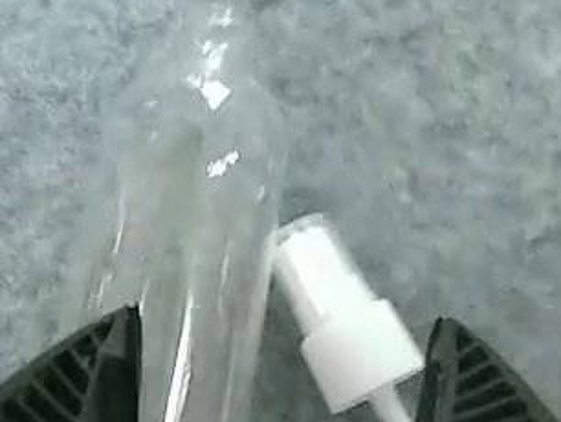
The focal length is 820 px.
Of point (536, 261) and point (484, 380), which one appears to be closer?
point (484, 380)

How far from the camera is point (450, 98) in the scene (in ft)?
0.759

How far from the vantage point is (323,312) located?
18.5cm

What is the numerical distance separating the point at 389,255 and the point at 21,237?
0.093m

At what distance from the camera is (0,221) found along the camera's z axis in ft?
0.668

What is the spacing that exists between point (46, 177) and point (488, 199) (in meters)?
0.115

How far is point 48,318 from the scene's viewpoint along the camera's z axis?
0.644 ft

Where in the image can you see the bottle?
(178, 303)

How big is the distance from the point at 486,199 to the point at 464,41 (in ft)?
0.159

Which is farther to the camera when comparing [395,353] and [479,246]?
[479,246]

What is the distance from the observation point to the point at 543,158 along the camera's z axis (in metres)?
0.227

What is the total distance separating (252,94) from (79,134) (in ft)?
0.157

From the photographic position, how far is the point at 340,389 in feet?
0.590

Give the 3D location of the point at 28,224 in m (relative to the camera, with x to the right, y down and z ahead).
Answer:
(-0.063, 0.003, 0.204)

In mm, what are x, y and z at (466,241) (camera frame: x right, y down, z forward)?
(48, 8, 216)

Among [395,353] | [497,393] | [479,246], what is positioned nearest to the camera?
[497,393]

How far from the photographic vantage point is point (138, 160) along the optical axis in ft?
0.676

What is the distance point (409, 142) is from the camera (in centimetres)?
22.5
